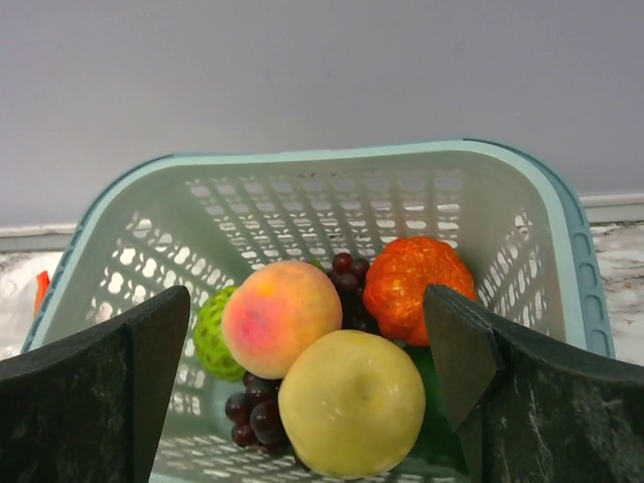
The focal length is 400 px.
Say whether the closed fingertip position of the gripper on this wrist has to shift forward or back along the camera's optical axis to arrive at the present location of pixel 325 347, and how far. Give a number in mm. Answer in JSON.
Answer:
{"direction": "forward", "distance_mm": 63}

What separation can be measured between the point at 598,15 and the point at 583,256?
0.149 m

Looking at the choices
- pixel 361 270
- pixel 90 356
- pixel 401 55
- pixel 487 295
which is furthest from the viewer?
pixel 361 270

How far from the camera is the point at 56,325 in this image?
233 millimetres

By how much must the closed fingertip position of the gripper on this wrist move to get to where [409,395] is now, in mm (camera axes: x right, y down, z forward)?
(48, 56, 44)

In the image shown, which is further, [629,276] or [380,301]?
[629,276]

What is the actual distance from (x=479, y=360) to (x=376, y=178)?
16.6 centimetres

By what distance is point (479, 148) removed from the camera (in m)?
0.211

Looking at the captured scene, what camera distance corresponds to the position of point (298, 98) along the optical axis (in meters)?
0.299

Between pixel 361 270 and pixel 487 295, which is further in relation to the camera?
pixel 361 270

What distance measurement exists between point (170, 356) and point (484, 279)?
22.8cm

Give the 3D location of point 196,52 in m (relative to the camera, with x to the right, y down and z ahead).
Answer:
(-0.087, -0.131, 0.270)

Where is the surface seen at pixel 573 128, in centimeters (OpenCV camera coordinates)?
(18.9, -8.7, 29.7)

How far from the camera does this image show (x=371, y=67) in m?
0.268

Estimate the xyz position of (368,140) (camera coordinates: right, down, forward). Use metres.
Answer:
(0.038, -0.086, 0.333)

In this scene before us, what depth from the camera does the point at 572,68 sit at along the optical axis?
0.829 ft

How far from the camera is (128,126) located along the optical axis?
34.5 cm

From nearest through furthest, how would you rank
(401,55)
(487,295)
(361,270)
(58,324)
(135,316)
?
(135,316) → (58,324) → (401,55) → (487,295) → (361,270)

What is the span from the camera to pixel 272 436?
10.32 inches

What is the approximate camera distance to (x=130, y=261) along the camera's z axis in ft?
0.932

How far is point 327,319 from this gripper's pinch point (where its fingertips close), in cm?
10.9

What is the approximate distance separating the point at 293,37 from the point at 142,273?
198 mm

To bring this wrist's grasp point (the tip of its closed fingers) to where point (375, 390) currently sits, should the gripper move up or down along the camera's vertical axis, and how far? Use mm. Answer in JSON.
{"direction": "down", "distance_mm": 53}

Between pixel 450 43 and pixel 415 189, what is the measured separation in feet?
0.305

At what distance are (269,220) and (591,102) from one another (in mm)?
248

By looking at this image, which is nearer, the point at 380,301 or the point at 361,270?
the point at 380,301

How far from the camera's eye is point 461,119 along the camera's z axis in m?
0.302
